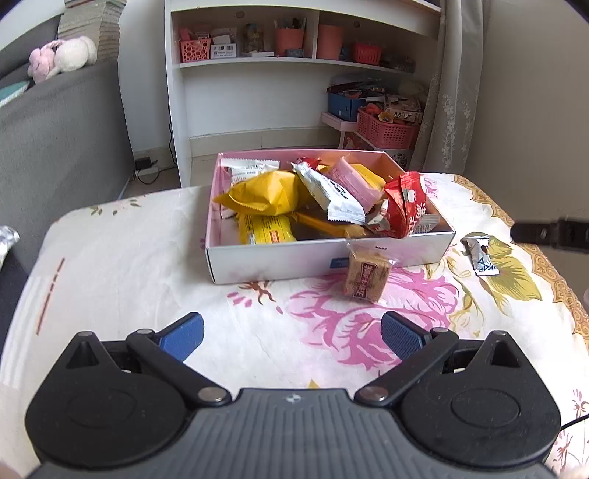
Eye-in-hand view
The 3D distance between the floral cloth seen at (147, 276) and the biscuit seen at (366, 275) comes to 8 inches.
